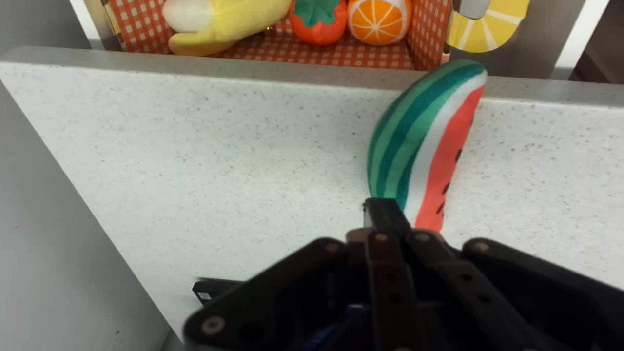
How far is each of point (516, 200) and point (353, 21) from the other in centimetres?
19.7

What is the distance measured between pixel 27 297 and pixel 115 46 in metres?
0.314

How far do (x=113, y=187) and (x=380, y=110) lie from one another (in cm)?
27.3

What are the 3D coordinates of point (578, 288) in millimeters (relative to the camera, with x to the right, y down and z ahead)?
(73, 31, 99)

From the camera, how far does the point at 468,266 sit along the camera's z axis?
0.102 metres

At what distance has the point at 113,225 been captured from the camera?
0.403 meters

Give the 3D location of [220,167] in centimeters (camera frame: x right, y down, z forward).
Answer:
(-7.8, -0.7, 30.0)

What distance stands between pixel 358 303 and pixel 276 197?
0.193m

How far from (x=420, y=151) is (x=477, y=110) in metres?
0.057

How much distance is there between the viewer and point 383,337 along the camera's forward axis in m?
0.074

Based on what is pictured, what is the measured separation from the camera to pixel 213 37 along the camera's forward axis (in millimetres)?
315

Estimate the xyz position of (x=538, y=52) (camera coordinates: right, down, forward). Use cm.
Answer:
(17.8, -9.8, 28.2)

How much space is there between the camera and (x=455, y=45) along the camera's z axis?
0.250m

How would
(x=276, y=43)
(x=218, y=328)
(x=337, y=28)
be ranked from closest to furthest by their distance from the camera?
(x=218, y=328) → (x=337, y=28) → (x=276, y=43)

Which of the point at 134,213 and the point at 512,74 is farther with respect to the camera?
the point at 134,213

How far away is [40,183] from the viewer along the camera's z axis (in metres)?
0.407

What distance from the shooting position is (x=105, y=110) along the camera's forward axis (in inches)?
11.03

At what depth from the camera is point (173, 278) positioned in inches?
18.31

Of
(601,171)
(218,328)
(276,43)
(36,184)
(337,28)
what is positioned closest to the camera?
(218,328)

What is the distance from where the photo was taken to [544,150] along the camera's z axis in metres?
0.228

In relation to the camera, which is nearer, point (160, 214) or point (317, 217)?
point (317, 217)

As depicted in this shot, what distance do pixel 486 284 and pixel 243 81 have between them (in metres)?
0.194
